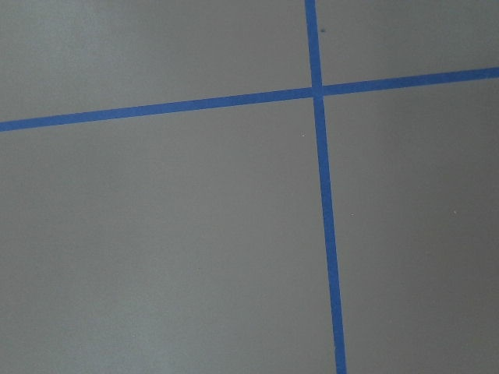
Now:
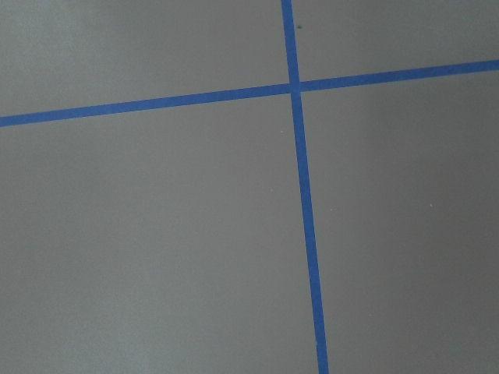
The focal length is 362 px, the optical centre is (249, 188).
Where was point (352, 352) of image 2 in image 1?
[370, 358]
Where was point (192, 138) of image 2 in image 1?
[214, 141]
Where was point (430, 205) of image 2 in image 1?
[454, 212]
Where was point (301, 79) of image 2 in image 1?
[324, 83]
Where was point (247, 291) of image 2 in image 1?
[266, 294]
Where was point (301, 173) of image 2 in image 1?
[322, 177]
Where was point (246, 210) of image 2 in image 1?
[267, 214]
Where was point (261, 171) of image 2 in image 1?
[282, 175]
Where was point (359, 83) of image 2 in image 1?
[383, 88]
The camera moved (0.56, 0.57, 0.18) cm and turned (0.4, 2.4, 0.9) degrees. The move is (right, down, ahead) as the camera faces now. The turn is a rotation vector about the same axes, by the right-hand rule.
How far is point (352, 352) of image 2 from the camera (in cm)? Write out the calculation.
In image 1: (370, 358)
Lens distortion: small
With the camera's turn undone = (370, 358) rotated by (-0.4, -2.4, -0.9) degrees = (356, 357)
Parallax in y = 357 − 352 = 5 px, too small to triangulate
Depth by eye ≈ 36.9 cm
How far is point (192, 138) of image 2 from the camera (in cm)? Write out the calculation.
In image 1: (214, 141)
Lens distortion: small
With the camera's turn undone = (214, 141) rotated by (-0.4, -2.4, -0.9) degrees = (198, 144)
Parallax in x = 198 − 192 = 6 px, too small to triangulate
Depth by eye ≈ 37.0 cm
